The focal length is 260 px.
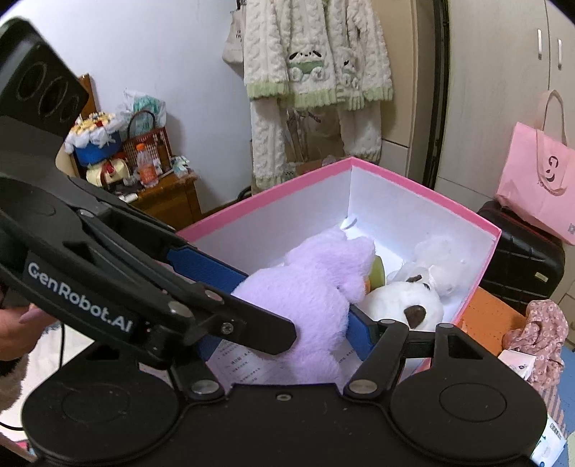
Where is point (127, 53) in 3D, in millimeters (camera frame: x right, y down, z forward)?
(-704, -884, 808)

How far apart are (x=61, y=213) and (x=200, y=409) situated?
3.07 inches

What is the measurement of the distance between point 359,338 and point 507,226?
0.776 metres

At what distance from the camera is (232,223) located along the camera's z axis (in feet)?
0.828

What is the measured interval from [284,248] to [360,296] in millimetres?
186

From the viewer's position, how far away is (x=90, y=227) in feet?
0.259

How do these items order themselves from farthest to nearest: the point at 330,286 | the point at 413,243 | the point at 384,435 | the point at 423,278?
the point at 413,243 > the point at 423,278 > the point at 330,286 > the point at 384,435

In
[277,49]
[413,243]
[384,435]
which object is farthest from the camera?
[277,49]

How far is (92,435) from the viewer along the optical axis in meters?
0.033

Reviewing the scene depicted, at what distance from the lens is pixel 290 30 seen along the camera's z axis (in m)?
0.610

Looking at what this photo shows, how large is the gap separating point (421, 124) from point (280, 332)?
1152 millimetres

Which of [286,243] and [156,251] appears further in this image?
[286,243]

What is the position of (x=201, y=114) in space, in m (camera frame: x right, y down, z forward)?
(-0.419, -0.691, 1.206)

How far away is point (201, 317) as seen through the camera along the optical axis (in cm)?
8.1

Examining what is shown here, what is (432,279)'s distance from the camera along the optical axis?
227 mm

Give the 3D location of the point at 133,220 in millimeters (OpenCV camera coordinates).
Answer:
(-83, -16, 133)

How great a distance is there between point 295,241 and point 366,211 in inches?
4.14

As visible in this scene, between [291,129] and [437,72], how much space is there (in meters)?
0.953

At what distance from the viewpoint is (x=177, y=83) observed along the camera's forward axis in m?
1.042

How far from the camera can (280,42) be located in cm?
60.9

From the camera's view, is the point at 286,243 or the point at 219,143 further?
the point at 219,143

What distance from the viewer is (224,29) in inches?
38.82

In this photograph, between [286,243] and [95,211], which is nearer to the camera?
[95,211]
